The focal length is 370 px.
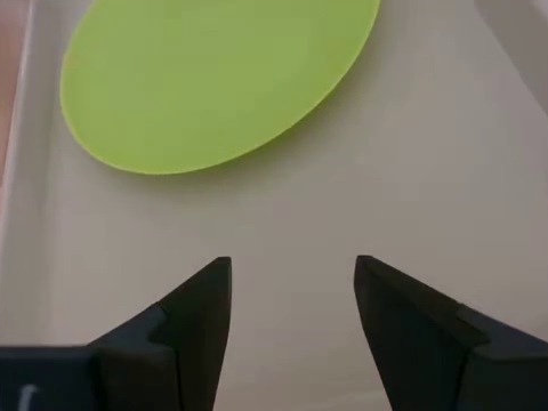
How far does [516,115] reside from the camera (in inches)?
7.51

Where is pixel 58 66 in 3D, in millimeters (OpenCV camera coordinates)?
(-203, -131, 337)

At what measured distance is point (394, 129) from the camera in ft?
0.685

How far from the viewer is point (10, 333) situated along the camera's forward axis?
21.8 cm

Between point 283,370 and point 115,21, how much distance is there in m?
0.307

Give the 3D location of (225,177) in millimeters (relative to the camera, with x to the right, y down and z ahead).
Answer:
(-31, -18, 232)

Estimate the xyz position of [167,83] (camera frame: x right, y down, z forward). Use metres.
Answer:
(-0.080, -0.091, 0.273)

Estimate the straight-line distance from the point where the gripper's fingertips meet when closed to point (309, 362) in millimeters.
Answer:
87

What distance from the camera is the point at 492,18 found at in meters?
0.212

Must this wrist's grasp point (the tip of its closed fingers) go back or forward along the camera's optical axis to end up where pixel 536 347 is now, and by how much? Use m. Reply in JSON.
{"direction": "back", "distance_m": 0.050}

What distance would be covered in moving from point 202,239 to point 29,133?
0.189 m

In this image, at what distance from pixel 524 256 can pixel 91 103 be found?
0.292 m

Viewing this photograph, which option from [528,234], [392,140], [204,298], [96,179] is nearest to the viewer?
[204,298]

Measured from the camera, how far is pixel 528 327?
15.5 cm

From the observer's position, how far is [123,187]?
0.257 m

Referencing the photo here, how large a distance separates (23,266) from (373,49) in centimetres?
27.0

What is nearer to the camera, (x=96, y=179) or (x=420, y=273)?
(x=420, y=273)

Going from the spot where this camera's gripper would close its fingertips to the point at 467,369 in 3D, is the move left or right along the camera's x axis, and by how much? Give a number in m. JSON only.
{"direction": "right", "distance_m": 0.025}

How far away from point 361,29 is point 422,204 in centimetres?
10.7

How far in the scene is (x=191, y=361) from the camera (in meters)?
0.065

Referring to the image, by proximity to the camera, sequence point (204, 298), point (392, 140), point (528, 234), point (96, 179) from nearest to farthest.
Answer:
point (204, 298) → point (528, 234) → point (392, 140) → point (96, 179)

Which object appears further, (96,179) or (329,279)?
(96,179)

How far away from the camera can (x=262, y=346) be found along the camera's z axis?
0.185 meters

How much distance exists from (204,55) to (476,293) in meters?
0.233

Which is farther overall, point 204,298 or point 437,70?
point 437,70

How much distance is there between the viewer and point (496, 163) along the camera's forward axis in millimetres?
184

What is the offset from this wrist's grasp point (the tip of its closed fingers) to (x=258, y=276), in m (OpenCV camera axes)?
(-0.014, 0.020, 0.090)
